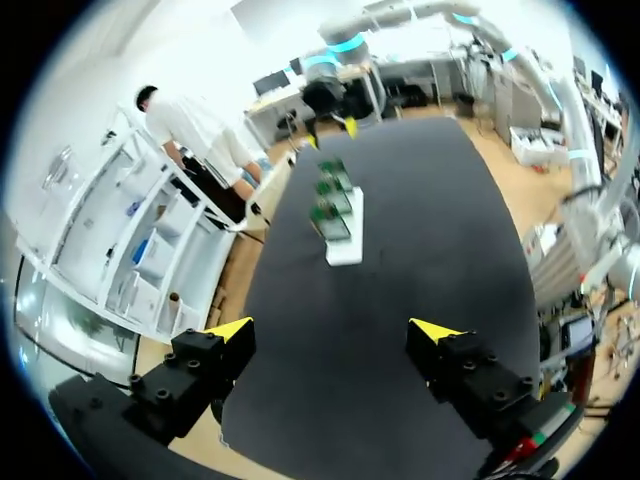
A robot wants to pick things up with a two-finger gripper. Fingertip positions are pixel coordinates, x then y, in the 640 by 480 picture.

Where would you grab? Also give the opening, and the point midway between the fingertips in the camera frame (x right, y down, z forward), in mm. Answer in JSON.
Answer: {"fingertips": [[309, 229], [338, 203]], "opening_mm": 77, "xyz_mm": [-11, -55, 402]}

